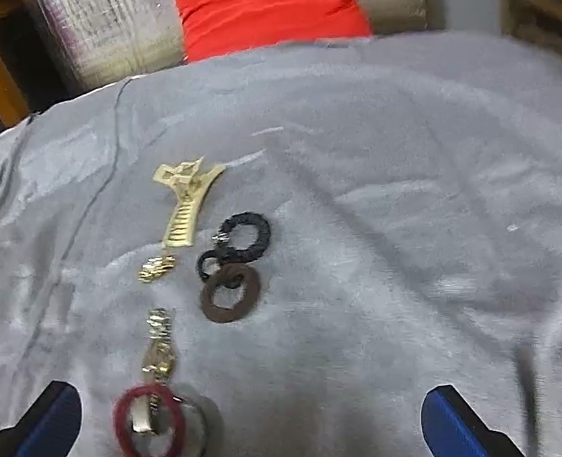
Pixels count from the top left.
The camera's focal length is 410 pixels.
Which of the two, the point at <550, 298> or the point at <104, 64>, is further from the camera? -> The point at <104, 64>
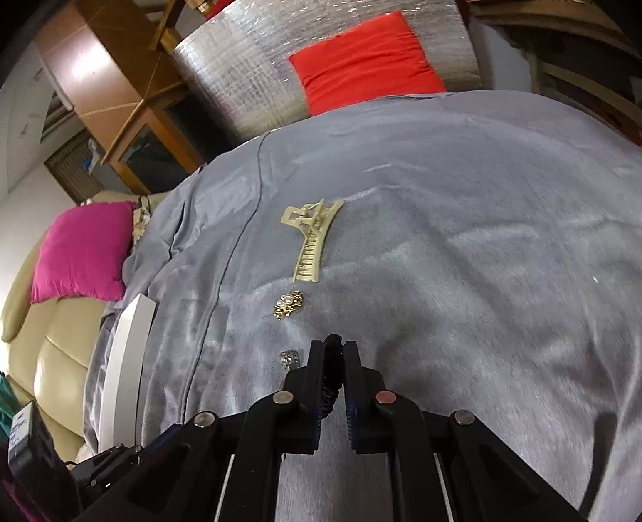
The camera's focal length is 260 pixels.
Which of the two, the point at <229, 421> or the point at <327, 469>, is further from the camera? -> The point at <327, 469>
